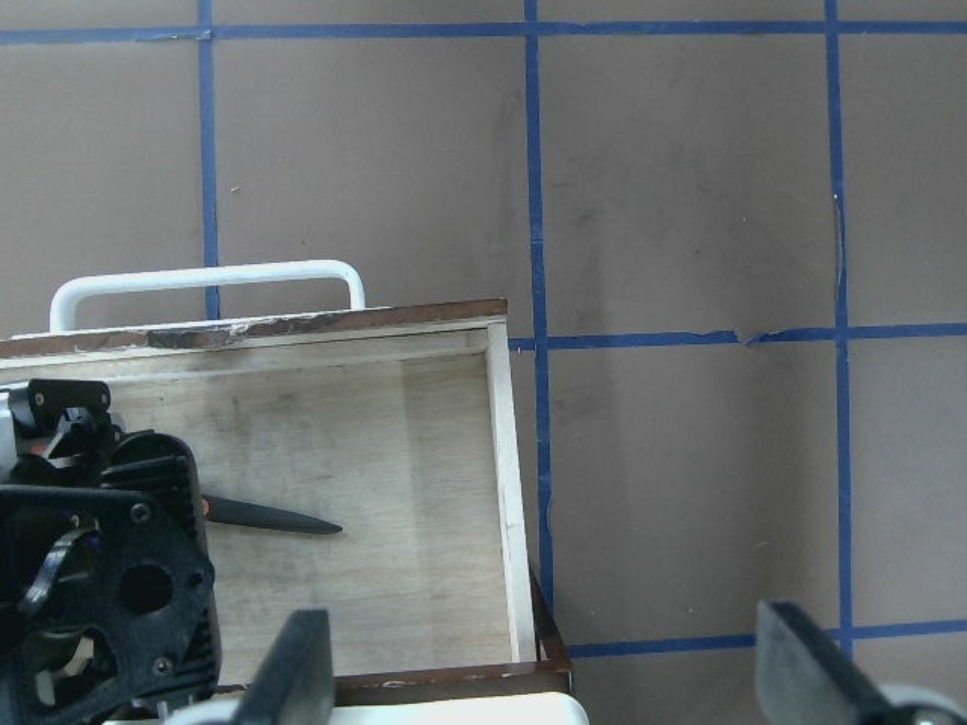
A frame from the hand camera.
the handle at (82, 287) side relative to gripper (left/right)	left
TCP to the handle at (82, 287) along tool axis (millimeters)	219
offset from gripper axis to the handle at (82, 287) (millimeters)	left: 229, up: 76
